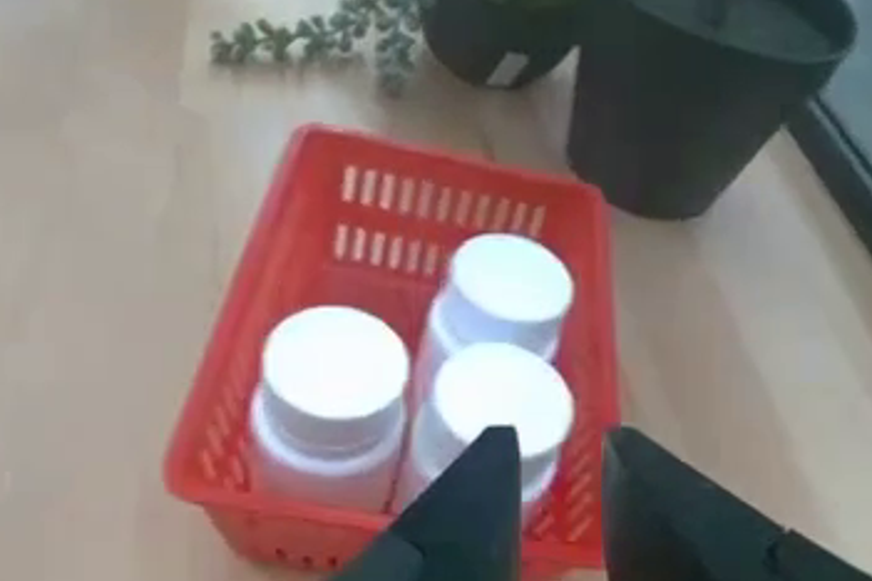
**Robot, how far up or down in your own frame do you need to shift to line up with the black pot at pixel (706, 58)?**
52 mm up.

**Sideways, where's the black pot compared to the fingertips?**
76 mm right.

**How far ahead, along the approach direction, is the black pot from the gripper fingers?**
236 mm.

